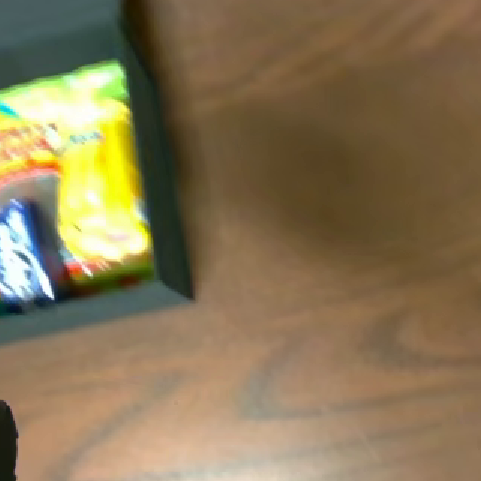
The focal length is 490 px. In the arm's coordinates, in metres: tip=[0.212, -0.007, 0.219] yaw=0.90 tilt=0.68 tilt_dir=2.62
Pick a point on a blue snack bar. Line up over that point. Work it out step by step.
Blue snack bar: pixel (5, 227)
Where the gripper would land: (287, 397)
Gap right in the picture ≈ -0.175 m
Gap up in the picture ≈ 0.103 m
Picture right, in the arm's axes = (cos(yaw), sin(yaw)) = (cos(0.90), sin(0.90)) = (0.622, 0.783)
Picture up, in the arm's axes = (-sin(yaw), cos(yaw)) = (-0.783, 0.622)
Move = gap right × picture right + gap up × picture up = -0.175 × (0.622, 0.783) + 0.103 × (-0.783, 0.622) = (-0.189, -0.073) m
Goal = tip + move = (0.212, -0.007) + (-0.189, -0.073) = (0.023, -0.080) m
Length of the move = √((-0.189)² + (-0.073)²) = 0.203 m
Lined up to begin with (within 0.02 m)? 0.203 ≥ 0.02, so no
